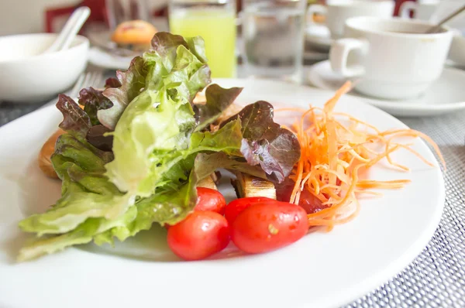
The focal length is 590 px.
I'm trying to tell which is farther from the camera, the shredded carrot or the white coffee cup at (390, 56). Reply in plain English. That's the white coffee cup.
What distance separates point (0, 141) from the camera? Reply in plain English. It's roughly 37.0 centimeters from the lens.
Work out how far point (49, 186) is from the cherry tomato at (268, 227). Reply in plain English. About 13.6 centimeters apart.
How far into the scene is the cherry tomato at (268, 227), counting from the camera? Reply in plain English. Around 28.6 centimeters.
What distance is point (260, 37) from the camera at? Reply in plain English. Maybe 53.8 centimeters.
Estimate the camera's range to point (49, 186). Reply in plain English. Looks like 34.1 centimeters.
